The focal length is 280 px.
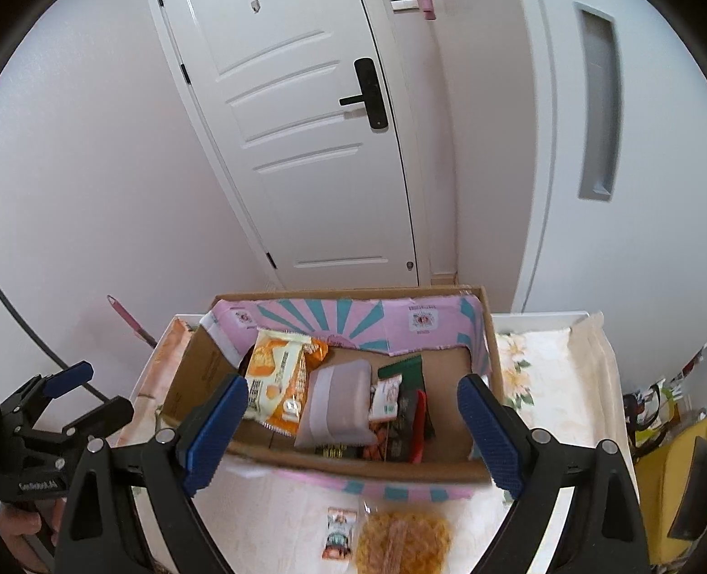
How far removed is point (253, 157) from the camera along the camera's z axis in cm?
103.4

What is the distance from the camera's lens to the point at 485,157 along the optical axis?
396mm

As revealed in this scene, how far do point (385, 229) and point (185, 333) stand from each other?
0.946 m

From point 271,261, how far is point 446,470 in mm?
1435

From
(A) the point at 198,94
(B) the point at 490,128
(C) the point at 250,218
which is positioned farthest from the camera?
(C) the point at 250,218

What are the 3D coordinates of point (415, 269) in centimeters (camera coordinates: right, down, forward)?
(30.2, -8.7, 134.3)

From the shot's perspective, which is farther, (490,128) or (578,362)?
(490,128)

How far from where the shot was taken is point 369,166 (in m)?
1.000

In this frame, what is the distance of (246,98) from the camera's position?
84.5cm

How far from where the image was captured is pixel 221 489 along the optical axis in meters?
0.238

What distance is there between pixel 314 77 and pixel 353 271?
36.98 inches

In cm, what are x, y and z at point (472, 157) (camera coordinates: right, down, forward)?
(25.9, -28.7, 52.3)

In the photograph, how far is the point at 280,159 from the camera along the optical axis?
1033mm

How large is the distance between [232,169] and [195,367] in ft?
3.543

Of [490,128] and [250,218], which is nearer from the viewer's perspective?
[490,128]

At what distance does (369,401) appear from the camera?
0.837 ft

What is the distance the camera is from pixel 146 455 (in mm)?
51

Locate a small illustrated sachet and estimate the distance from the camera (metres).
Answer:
(339, 532), 0.186 metres
